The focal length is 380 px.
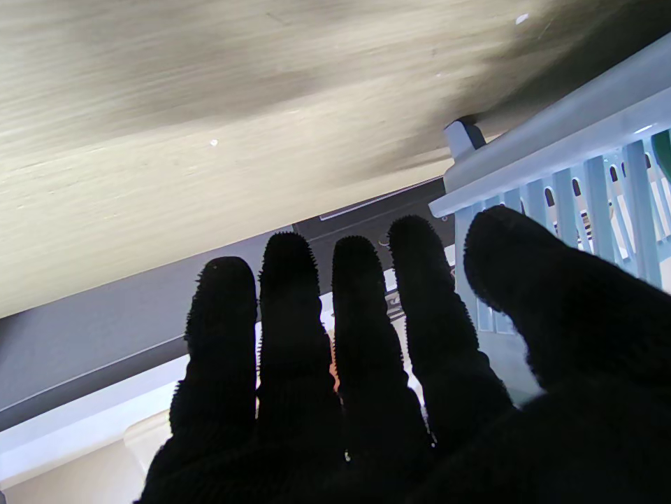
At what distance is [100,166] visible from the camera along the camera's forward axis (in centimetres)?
17.6

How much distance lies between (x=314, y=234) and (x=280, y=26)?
1.388ft

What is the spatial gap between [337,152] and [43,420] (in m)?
0.484

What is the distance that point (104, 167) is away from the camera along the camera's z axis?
0.179m

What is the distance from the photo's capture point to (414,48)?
164 millimetres

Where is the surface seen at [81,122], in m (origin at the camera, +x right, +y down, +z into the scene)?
(-0.089, -0.045, 0.140)

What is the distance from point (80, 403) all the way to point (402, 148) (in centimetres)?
48.1

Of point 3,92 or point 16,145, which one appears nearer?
point 3,92

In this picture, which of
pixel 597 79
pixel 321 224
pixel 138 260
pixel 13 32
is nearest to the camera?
pixel 13 32

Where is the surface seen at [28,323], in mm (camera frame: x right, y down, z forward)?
(-369, 86, 486)

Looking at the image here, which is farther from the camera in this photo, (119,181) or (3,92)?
(119,181)

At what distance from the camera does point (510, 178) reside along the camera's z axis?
199mm

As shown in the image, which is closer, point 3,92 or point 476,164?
point 3,92

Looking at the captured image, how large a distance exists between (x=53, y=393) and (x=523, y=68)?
0.594 m

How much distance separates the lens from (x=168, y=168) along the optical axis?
0.204 metres

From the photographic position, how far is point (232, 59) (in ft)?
0.435

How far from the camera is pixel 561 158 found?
0.581 feet

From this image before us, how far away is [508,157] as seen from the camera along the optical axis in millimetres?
215

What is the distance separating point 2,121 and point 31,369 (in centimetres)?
47.9

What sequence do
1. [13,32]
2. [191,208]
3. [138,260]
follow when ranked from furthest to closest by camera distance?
[138,260]
[191,208]
[13,32]

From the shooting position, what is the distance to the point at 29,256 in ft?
0.878

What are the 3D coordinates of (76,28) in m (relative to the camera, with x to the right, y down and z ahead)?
(-0.065, -0.057, 0.100)

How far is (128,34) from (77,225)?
172 millimetres
